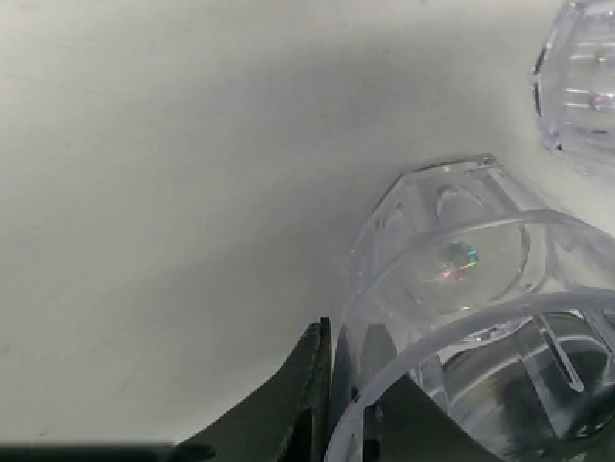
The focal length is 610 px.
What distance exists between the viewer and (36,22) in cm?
15.2

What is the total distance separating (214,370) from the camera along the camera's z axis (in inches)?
7.38

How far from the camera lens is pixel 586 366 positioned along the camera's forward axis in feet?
0.49

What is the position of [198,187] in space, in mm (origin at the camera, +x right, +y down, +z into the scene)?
(-30, -12, 173)

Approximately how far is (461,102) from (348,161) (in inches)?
1.71

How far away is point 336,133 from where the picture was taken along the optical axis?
18.3 centimetres

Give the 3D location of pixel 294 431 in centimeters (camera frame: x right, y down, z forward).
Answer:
(-0.2, 2.8, 8.2)

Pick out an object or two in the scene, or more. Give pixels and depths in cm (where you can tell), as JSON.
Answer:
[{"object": "glass", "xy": [535, 340]}, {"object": "table", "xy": [71, 124], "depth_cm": 15.9}]

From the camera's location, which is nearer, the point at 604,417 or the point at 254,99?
the point at 604,417

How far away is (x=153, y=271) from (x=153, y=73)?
5.3cm

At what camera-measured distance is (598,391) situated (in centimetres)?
14.8

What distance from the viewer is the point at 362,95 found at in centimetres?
18.3

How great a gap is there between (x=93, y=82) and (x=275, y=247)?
6.6cm

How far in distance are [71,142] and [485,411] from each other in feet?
0.42

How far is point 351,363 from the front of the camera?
0.379 ft

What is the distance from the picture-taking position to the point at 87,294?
17.0 centimetres

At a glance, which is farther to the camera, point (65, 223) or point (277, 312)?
point (277, 312)

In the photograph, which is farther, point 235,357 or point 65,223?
point 235,357
